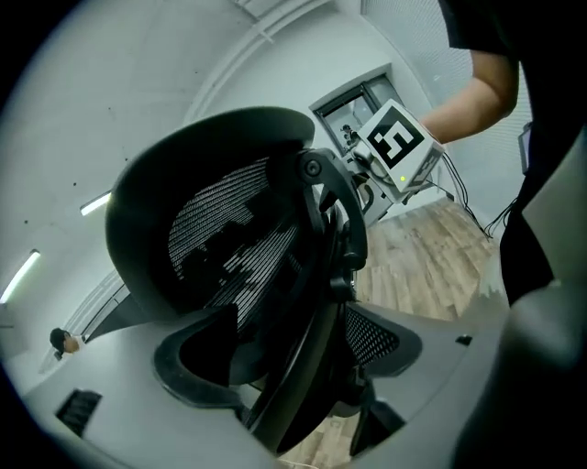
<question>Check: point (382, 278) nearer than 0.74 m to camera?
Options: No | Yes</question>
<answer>No</answer>
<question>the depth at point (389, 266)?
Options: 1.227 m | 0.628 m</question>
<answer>1.227 m</answer>
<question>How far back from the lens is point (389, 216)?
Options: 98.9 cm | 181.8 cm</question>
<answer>181.8 cm</answer>
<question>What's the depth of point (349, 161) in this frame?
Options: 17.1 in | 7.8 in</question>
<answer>7.8 in</answer>
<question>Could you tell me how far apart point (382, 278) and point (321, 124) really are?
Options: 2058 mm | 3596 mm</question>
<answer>2058 mm</answer>
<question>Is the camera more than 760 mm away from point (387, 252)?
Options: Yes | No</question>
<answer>Yes</answer>
